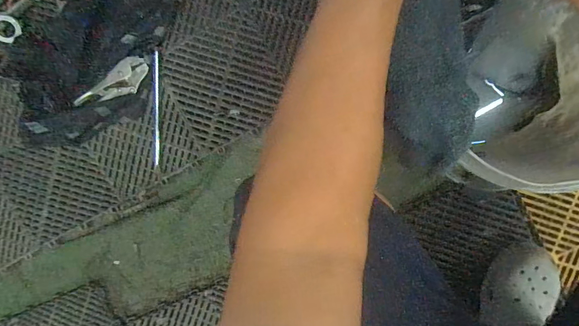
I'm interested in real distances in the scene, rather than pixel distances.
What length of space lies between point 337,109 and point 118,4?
58.3cm

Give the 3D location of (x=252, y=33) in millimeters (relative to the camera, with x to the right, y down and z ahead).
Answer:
(-65, -231, 672)

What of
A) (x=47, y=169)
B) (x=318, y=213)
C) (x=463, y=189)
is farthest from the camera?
(x=47, y=169)

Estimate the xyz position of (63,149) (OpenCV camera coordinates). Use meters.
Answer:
(-0.426, -0.025, 0.726)

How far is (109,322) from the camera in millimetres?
765

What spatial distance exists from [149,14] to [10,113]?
1.075 feet

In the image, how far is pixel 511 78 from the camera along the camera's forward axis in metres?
0.563

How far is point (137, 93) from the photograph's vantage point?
69.2 centimetres

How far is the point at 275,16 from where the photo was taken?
665mm

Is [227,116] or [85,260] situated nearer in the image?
[227,116]

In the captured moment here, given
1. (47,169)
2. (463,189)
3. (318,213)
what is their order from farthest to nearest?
(47,169) → (463,189) → (318,213)

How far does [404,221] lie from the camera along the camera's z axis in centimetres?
67.8

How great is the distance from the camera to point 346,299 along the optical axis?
23.1cm

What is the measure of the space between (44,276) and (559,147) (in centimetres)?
92.5

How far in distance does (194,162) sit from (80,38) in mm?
295

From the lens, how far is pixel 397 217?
26.67 inches

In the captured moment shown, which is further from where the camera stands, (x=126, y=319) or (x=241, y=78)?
(x=126, y=319)

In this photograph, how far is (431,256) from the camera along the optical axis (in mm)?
677

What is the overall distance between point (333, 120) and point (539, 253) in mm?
577

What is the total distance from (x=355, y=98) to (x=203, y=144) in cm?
48.3

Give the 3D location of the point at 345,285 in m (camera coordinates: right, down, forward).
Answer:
(0.036, 0.078, 0.233)

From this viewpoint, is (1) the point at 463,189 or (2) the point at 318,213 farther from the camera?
(1) the point at 463,189

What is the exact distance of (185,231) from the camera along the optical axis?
0.745 meters
